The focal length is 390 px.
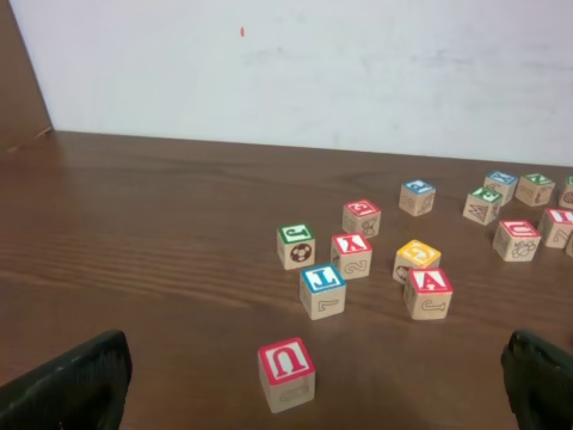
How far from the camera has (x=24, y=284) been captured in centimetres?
36.2

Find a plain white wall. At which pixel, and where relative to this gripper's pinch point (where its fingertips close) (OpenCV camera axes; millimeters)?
(408, 60), offset (165, -249, 432)

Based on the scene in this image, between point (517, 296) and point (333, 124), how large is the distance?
364 mm

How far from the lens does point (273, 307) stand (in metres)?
0.330

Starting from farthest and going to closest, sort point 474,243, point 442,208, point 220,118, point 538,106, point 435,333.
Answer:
point 220,118 > point 538,106 > point 442,208 > point 474,243 > point 435,333

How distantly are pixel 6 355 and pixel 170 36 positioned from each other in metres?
0.459

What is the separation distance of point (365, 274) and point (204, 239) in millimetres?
172

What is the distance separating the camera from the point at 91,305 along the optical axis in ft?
1.108

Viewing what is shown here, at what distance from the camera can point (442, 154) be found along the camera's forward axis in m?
0.586

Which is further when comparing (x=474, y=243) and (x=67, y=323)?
(x=474, y=243)

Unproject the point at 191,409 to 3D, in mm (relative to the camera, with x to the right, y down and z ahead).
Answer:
(-61, 126, 256)

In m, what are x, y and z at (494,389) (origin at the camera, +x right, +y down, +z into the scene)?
(0.144, 0.121, 0.257)

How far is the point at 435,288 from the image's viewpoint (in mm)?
301

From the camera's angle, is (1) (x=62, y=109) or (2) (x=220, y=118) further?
(1) (x=62, y=109)

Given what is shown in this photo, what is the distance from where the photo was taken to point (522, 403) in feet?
0.268

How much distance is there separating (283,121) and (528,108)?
358 millimetres

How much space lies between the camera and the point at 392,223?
432 mm

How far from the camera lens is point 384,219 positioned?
44.2 cm
